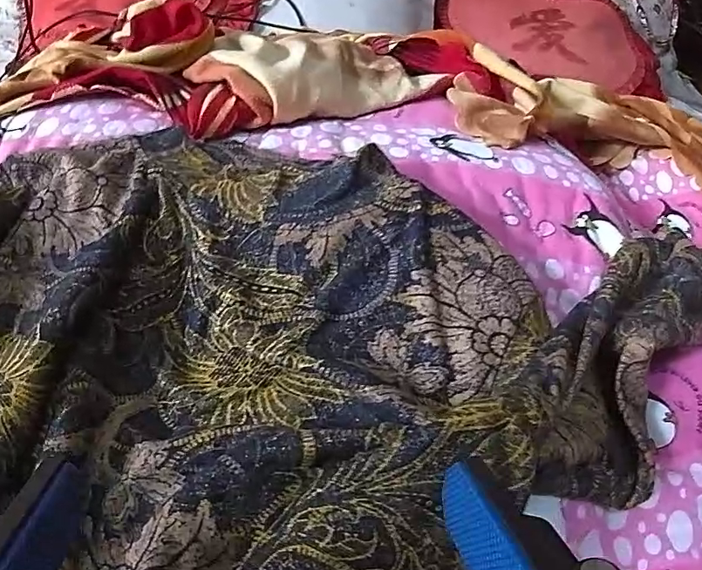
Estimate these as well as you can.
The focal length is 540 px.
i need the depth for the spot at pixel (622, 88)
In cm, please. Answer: 72.2 centimeters
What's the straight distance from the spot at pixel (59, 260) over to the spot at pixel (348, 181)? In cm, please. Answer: 17.7 centimeters
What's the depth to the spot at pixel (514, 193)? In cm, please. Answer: 36.1 centimeters
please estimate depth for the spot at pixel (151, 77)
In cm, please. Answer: 38.6 centimeters
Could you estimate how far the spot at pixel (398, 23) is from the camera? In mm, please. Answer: 736 millimeters
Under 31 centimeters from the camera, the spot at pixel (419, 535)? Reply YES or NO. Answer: YES
